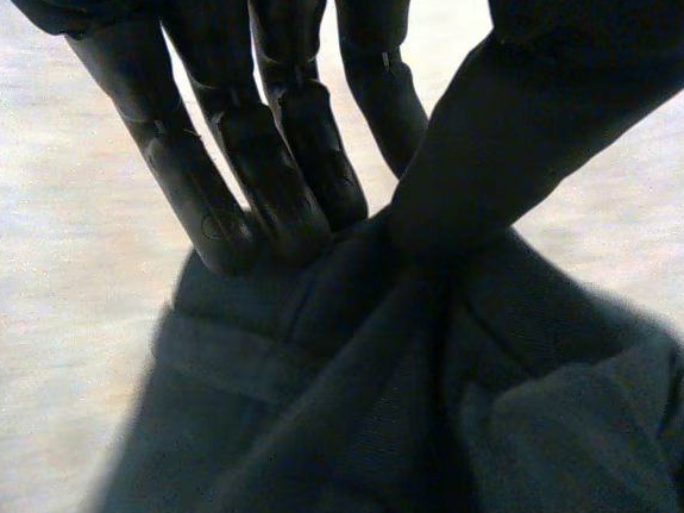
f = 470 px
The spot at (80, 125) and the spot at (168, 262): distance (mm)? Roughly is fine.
about 220 mm

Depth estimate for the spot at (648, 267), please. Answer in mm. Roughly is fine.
about 639 mm

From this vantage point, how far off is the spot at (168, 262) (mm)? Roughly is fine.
about 592 mm

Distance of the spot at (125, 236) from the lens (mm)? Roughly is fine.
about 597 mm

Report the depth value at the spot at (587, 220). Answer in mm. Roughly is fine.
about 650 mm

